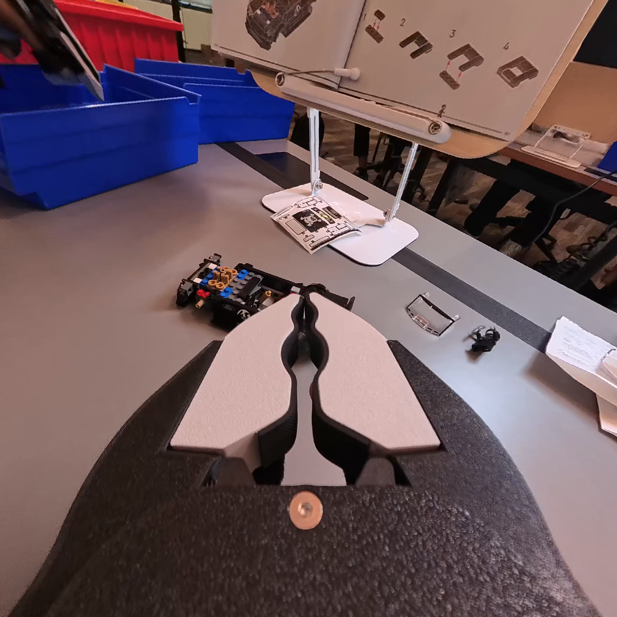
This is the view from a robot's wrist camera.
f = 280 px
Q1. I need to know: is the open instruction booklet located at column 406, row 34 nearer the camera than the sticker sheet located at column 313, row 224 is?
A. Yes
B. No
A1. A

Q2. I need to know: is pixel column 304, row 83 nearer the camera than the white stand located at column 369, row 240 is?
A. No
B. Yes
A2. B

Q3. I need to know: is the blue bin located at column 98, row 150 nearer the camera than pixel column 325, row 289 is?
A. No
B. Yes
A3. A

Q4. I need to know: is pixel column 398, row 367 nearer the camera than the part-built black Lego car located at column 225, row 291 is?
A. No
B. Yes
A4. B

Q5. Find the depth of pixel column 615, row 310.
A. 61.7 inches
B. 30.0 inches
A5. A

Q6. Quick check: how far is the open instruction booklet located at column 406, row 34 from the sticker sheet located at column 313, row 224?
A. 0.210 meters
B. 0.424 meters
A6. A

